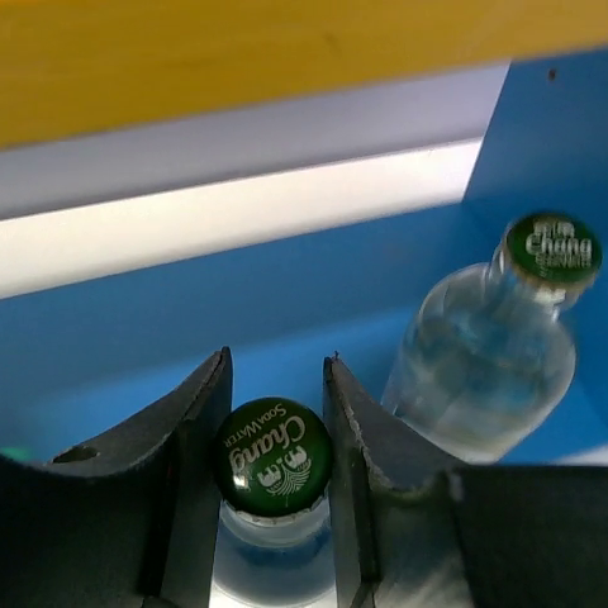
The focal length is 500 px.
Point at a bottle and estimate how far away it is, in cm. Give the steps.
Pixel: (483, 370)
Edges: (436, 285), (572, 375)
Span in the image = √((572 - 436)² + (375 - 285)²) = 163 px
True span ≈ 5.7 cm
Depth = focal length × true span / span in the image = 500 × 5.7 / 163 = 17.5 cm
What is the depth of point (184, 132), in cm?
36.9
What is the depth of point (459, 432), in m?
0.189
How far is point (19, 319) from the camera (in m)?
0.328
